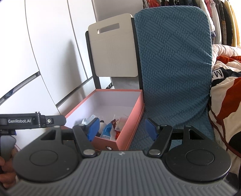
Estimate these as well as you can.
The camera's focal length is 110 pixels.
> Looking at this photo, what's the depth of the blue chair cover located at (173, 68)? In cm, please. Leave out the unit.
47.0
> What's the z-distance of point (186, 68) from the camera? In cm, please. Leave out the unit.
44.2
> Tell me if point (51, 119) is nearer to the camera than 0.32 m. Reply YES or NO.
YES
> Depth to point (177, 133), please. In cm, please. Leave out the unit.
8.2
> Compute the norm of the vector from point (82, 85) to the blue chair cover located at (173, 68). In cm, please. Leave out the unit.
65.9
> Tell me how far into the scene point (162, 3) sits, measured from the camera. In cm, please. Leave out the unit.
109.9
